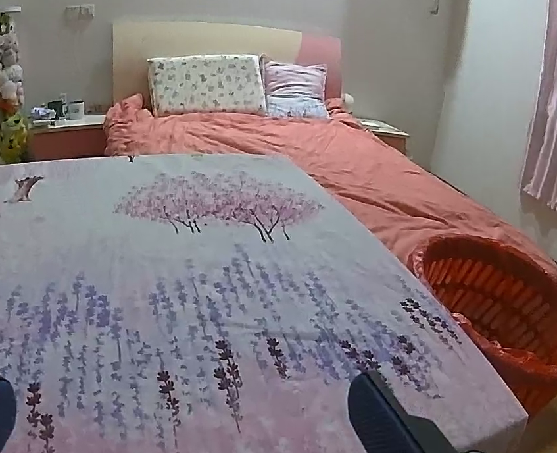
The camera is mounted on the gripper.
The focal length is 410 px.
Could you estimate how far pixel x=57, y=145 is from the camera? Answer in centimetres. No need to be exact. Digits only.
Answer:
190
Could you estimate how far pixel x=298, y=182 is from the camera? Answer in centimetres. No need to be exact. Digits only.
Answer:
61
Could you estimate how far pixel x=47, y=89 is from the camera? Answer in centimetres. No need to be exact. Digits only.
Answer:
204
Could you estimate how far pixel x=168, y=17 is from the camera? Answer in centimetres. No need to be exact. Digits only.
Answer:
215
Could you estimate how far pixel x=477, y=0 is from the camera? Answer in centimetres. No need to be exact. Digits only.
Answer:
257
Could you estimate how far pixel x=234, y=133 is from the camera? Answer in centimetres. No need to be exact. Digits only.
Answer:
188
